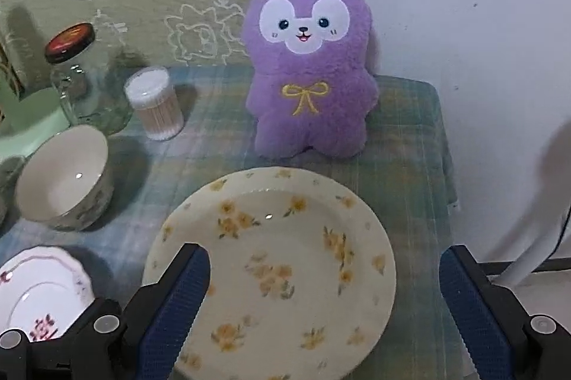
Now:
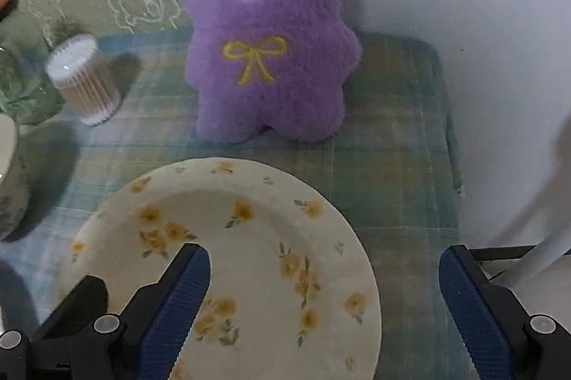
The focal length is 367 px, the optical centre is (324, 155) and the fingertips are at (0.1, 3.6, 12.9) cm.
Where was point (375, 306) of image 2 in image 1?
[391, 265]
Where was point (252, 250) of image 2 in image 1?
[304, 231]
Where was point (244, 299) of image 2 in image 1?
[298, 265]
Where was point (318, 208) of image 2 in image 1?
[352, 201]
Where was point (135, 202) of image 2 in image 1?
[215, 197]
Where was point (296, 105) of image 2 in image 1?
[333, 131]
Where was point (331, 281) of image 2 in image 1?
[361, 249]
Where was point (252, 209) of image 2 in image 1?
[305, 202]
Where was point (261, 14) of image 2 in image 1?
[311, 65]
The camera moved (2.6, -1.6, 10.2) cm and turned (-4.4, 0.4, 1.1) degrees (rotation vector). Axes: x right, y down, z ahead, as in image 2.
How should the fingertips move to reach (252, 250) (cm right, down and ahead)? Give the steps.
In image 1: (304, 231)
Lens distortion: small
Without the rotation = (304, 231) rotated by (4.4, -0.4, -1.1) degrees = (303, 202)
Parallax in x = 303 - 252 = 51 px
Pixels from centre = 303 - 324 = -21 px
Depth = (focal length * move right - pixels from centre * move ahead) / parallax = (367 * 2.6 - (-21) * 10.2) / 51 = (954.2 - (-214.2)) / 51 = 1168.4 / 51 = 22.9 cm
Right of the camera ≈ -4.6 cm
Down from the camera ≈ 6.2 cm
From the fingertips = (right, down, depth) - fingertips = (-4.6, 6.2, 22.9) - (0.1, 3.6, 12.9) = (-4.7, 2.6, 10.0) cm
Would closing now pinch that exact spot? no
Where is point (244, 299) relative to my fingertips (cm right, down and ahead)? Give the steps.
In image 1: (298, 265)
Lens distortion: large, but it has little effect on this depth
Without the rotation = (298, 265) rotated by (4.4, -0.4, -1.1) degrees = (298, 235)
Parallax in y = 235 - 299 = -64 px
Pixels from centre = 235 - 155 = 80 px
Depth = (focal length * move down - pixels from centre * move ahead) / parallax = (367 * (-1.6) - 80 * 10.2) / (-64) = (-587.2 - 816) / (-64) = -1403.2 / (-64) = 21.9 cm
Right of the camera ≈ -5.1 cm
Down from the camera ≈ 9.3 cm
From the fingertips = (right, down, depth) - fingertips = (-5.1, 9.3, 21.9) - (0.1, 3.6, 12.9) = (-5.2, 5.7, 9.0) cm
Would closing now pinch that exact spot? no
